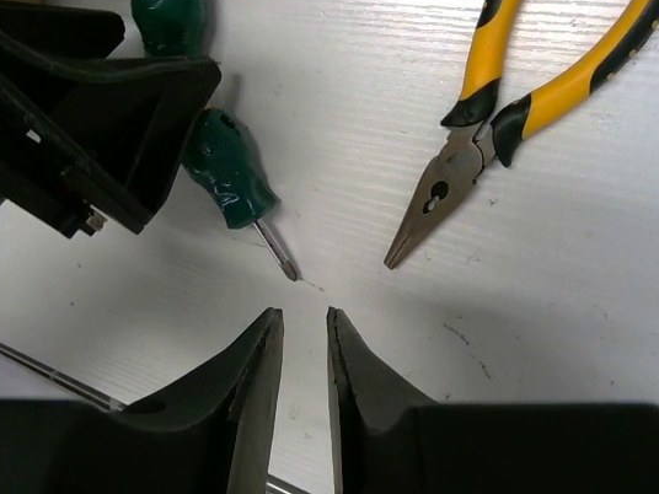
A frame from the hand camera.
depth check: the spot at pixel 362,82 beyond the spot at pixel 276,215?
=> No
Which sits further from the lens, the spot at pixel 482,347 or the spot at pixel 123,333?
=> The spot at pixel 123,333
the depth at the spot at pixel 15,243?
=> 13.9 inches
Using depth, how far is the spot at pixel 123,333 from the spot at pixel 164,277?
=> 2.5 inches
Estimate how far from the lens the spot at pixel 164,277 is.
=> 11.9 inches
